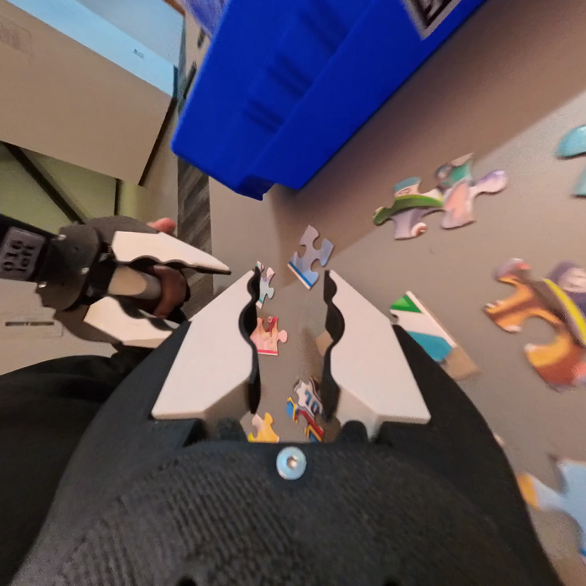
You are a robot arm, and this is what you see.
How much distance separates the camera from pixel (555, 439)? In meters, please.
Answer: Roughly 0.092 m.
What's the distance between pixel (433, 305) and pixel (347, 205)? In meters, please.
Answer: Best guess: 0.088 m.
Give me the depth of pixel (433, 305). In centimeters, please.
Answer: Approximately 12.6 cm.
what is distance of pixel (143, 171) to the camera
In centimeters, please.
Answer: The camera is 416.4 cm from pixel (143, 171).
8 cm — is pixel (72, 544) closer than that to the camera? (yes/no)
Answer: Yes
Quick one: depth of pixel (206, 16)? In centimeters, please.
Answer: I'd say 20.4 cm.
